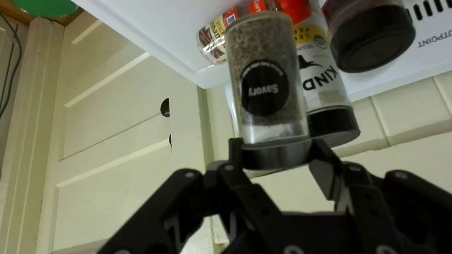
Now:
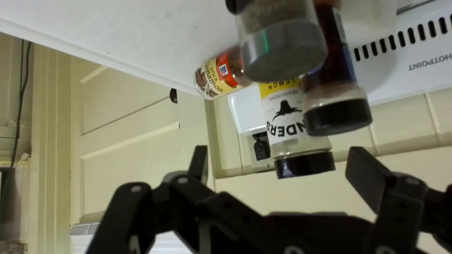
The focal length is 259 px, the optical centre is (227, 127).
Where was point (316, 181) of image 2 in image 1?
hidden
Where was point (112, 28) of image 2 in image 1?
out of view
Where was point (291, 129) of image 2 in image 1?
[308, 84]
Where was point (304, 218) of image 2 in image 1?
on the gripper
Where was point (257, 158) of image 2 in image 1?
hidden
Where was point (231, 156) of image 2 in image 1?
hidden
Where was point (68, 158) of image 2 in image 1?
[41, 186]
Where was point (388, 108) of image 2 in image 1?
[397, 97]
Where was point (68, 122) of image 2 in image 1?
[46, 147]
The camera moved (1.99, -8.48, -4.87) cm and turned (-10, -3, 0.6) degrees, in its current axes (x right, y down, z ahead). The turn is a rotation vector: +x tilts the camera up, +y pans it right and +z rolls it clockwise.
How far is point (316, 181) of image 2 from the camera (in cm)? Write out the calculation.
In image 1: hidden, so can't triangulate
Depth ≈ 45.0 cm
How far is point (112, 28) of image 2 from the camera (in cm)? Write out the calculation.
In image 1: out of view, so can't triangulate
Depth ≈ 23.1 cm
